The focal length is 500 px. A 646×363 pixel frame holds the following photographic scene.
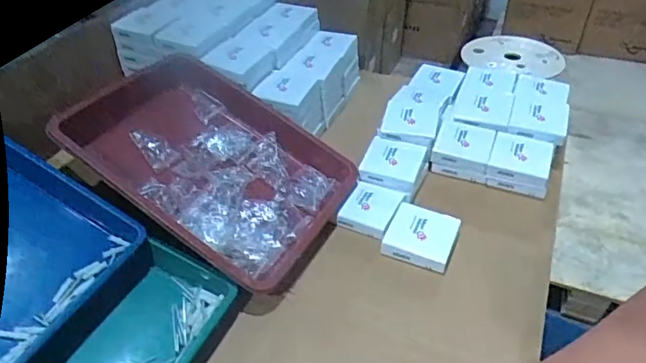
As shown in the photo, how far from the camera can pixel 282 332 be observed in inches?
22.63

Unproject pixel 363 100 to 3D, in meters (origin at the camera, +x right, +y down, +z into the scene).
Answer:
(0.077, -0.152, 0.938)

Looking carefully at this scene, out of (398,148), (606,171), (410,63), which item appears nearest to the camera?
(398,148)

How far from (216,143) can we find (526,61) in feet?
4.46

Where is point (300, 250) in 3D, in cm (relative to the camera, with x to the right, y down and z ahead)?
(-2.9, 9.1, 65.5)

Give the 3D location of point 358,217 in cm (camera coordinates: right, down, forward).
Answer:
(4.8, 4.9, 68.8)

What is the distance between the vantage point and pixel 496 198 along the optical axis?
74.9 cm

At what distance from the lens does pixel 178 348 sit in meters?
0.55

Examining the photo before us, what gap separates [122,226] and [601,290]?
1.32 meters

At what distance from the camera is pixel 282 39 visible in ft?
2.60

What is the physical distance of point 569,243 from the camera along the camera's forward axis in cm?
157.1

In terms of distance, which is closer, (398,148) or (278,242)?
(278,242)

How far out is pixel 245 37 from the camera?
0.79 m

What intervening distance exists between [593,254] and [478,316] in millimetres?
1110

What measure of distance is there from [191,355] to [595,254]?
1365 mm

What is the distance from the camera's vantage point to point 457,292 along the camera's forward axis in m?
0.62

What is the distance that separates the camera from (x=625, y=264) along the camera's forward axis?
145.4 cm

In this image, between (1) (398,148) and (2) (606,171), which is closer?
(1) (398,148)

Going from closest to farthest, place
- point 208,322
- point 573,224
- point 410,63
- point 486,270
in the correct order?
point 208,322 < point 486,270 < point 573,224 < point 410,63

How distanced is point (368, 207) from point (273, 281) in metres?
0.18

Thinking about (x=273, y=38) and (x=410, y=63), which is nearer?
(x=273, y=38)

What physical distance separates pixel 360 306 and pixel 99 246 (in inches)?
12.68

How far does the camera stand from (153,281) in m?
0.60
